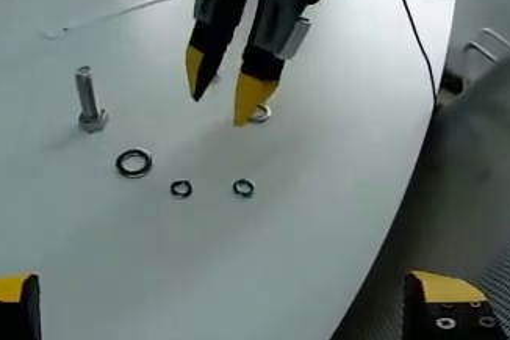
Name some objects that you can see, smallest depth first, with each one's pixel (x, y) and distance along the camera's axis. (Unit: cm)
1. metal ring: [179, 188], 28.2 cm
2. silver metal bolt: [93, 119], 33.0 cm

